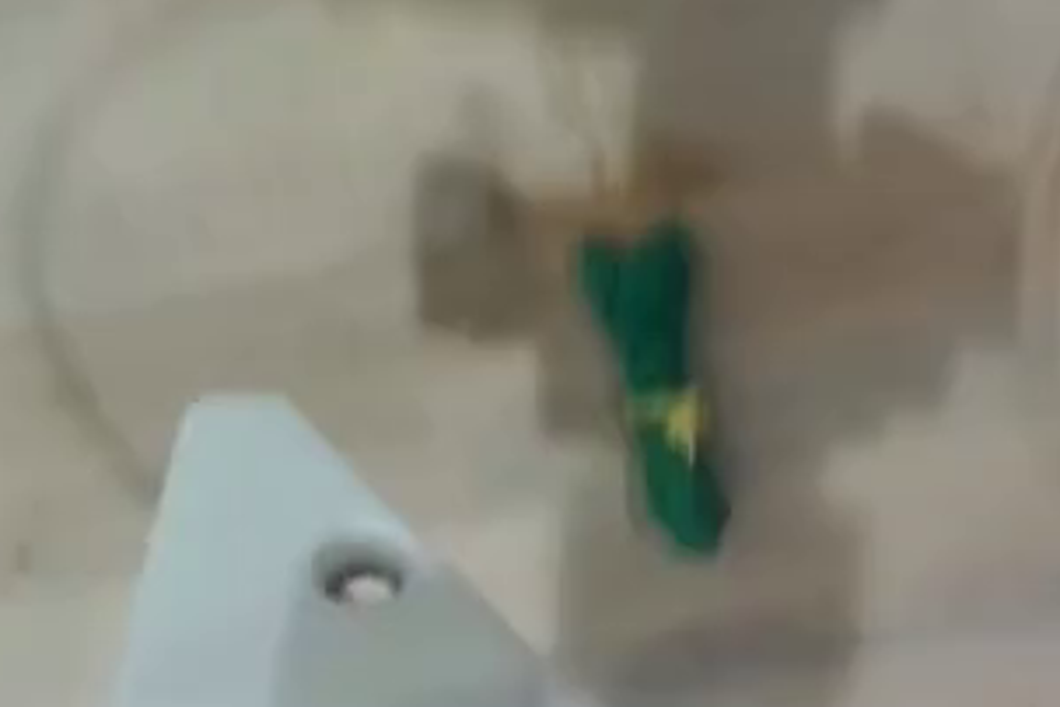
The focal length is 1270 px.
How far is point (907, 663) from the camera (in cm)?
42.2
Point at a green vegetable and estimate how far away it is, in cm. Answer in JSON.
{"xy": [652, 383], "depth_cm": 41.3}
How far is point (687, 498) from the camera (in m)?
0.41
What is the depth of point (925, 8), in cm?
41.3
